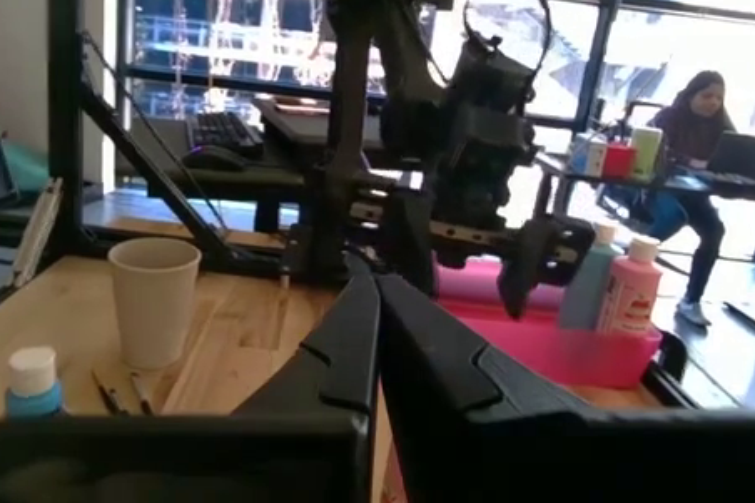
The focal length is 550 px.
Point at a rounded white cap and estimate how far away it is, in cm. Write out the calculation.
Location: (30, 361)
Endpoints: (31, 349), (34, 395)
Apparent span = √((34 - 31)² + (395 - 349)²) = 46 px
Physical span ≈ 2.9 cm
Depth = focal length · physical span / apparent span = 550 · 2.9 / 46 = 34.7 cm
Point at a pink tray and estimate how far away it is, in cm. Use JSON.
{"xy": [580, 358], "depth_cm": 56.1}
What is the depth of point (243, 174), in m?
1.019
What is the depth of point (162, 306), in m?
0.494
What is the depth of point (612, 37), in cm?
343.9
